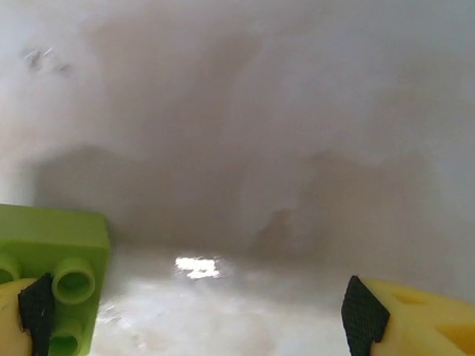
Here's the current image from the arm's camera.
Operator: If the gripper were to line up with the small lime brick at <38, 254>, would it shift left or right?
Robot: left
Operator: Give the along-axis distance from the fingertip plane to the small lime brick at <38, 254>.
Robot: 7 millimetres
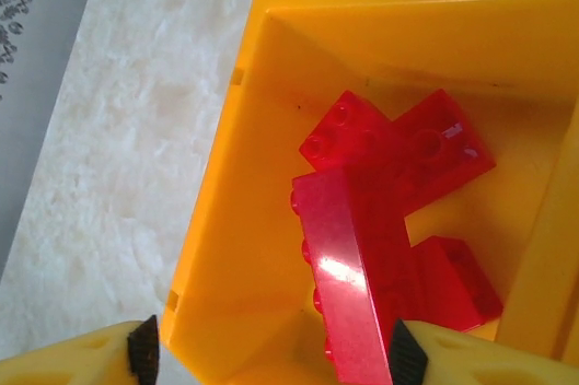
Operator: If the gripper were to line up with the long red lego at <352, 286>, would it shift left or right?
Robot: right
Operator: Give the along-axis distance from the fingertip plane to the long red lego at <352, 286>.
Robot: 34 millimetres
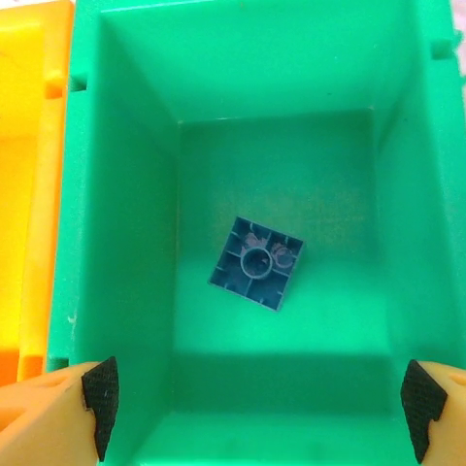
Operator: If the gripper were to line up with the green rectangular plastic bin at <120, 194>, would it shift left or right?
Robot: left
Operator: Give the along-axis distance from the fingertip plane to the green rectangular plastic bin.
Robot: 59 millimetres
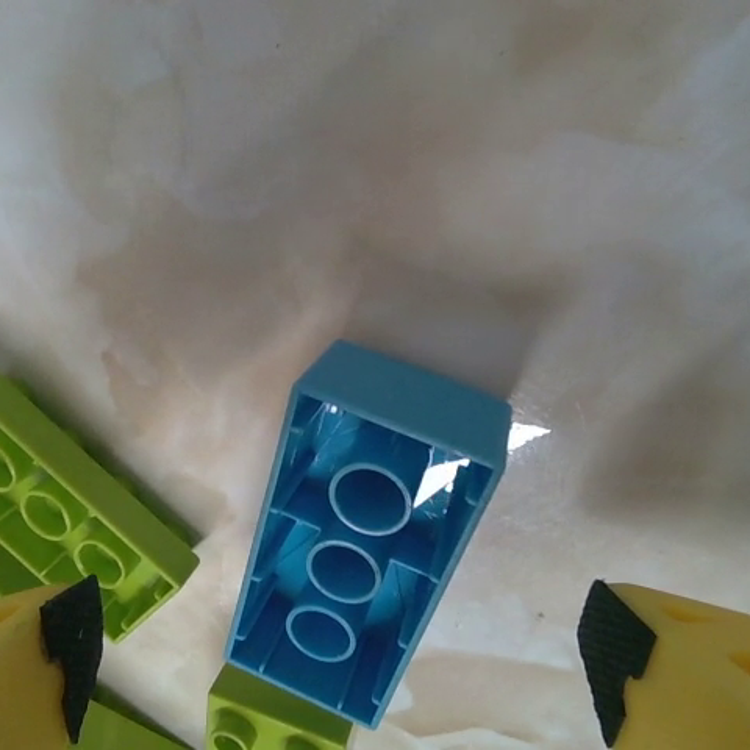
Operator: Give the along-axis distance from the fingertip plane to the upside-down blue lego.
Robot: 15 millimetres
